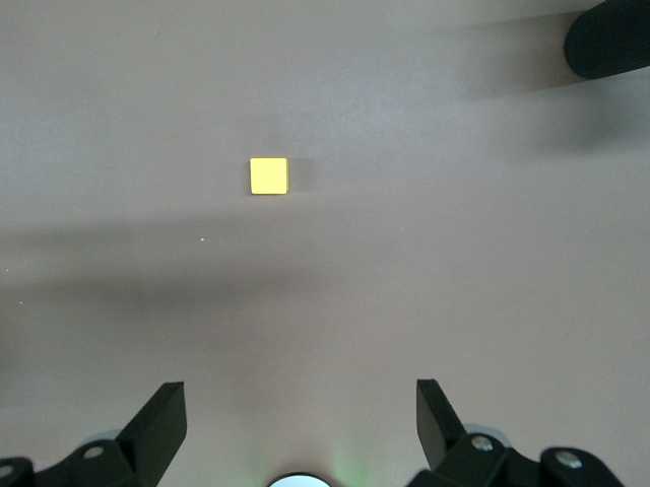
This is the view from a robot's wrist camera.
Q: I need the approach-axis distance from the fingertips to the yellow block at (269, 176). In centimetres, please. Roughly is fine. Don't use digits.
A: Thirty-nine centimetres.
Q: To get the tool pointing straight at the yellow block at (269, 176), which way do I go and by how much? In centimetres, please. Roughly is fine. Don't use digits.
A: Left by six centimetres / up by eleven centimetres.
